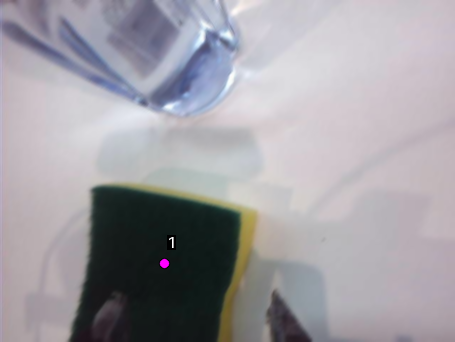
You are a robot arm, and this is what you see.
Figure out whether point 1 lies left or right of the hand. left
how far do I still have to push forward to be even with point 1 3.1cm
